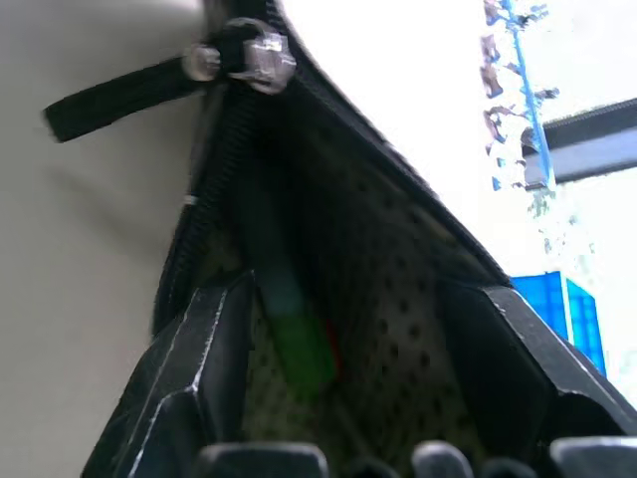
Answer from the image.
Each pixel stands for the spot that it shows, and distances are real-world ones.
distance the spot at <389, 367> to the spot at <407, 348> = 0.5 in
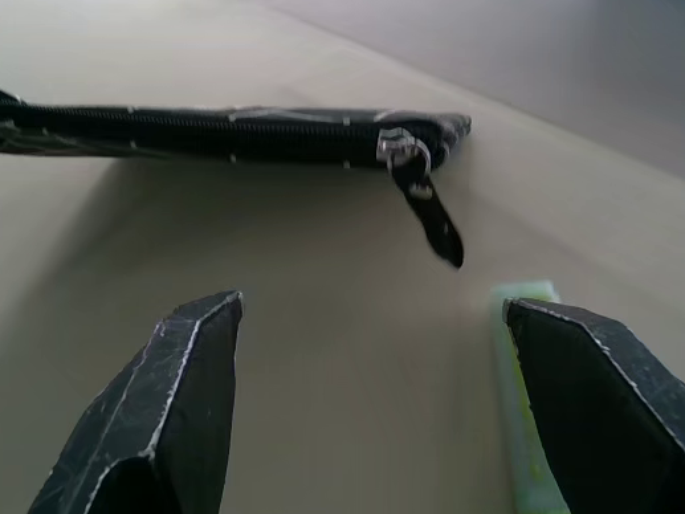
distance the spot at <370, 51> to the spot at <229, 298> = 10.2 in
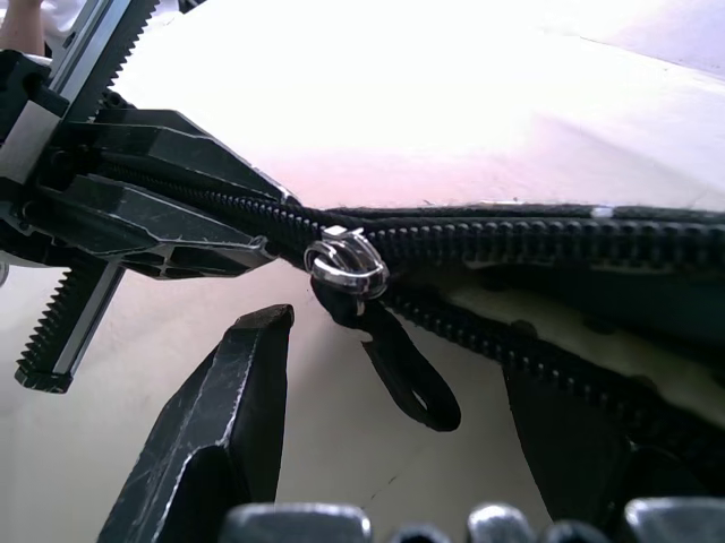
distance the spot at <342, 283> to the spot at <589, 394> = 1.5 in
